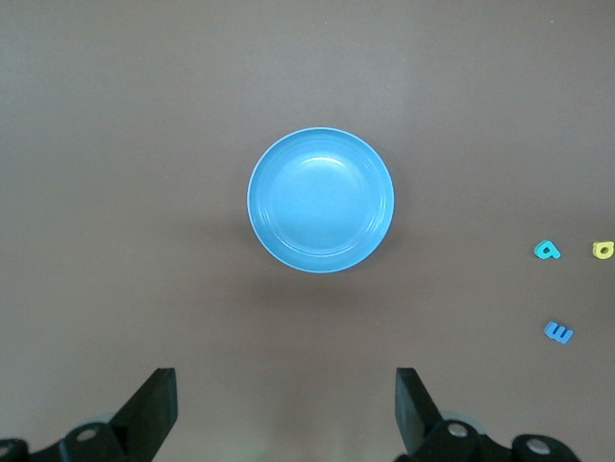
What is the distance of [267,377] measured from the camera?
1.925ft

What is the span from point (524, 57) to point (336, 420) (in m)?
0.592

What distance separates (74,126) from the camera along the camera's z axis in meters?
0.509

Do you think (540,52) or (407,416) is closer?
(407,416)

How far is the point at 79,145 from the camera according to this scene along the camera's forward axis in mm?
515

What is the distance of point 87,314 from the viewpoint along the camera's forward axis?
0.571 metres

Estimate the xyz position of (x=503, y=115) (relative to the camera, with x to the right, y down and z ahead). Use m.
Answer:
(0.257, -0.159, 0.493)

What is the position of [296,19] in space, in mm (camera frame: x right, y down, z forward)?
(-18, -275, 473)

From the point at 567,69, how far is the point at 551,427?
1.771 feet

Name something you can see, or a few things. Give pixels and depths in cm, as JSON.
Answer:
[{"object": "blue plate", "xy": [322, 200], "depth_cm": 51.8}]

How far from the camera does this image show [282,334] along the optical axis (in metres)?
0.570

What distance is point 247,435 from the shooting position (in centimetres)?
61.2

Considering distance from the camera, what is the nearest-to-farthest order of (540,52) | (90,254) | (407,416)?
(407,416) → (540,52) → (90,254)

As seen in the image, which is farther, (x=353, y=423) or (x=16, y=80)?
(x=353, y=423)

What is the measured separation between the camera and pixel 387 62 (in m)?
0.482

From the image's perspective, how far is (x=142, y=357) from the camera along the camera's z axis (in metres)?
0.584

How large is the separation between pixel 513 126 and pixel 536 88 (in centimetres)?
5.5

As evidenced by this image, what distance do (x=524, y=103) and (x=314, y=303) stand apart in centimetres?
39.7
